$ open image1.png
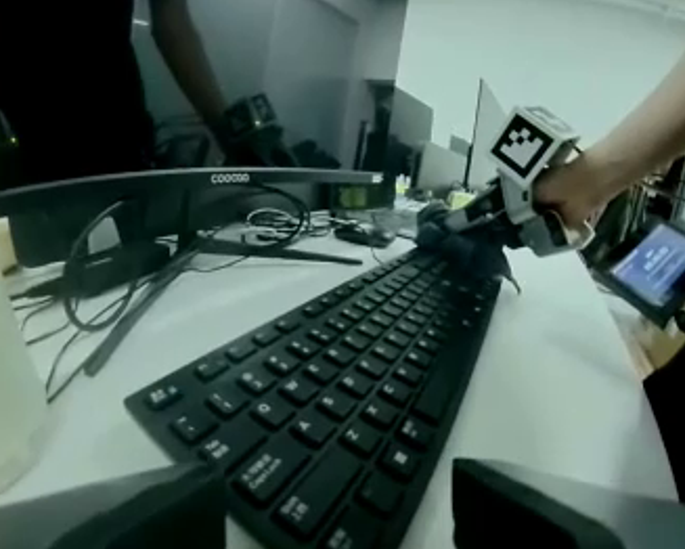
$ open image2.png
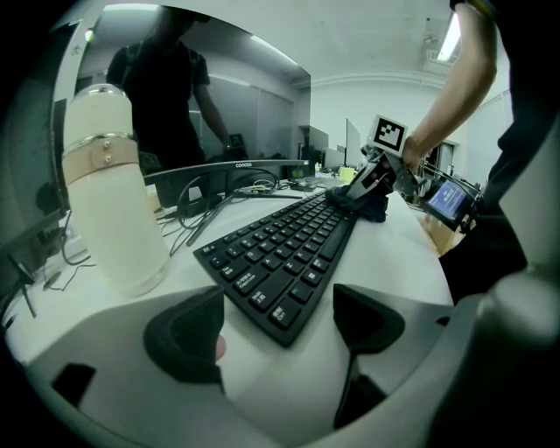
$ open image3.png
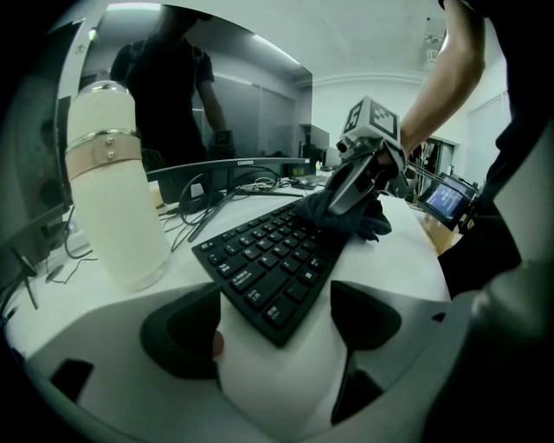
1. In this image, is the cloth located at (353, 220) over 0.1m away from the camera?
yes
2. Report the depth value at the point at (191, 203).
0.292m
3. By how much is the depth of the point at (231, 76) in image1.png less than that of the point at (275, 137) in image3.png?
0.073m
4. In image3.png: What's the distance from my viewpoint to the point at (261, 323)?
0.081m
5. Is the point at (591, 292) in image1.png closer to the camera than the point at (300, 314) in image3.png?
no
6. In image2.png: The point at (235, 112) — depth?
0.227m
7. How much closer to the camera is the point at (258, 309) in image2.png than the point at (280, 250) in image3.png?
0.046m
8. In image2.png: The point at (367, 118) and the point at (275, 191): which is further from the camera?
the point at (367, 118)
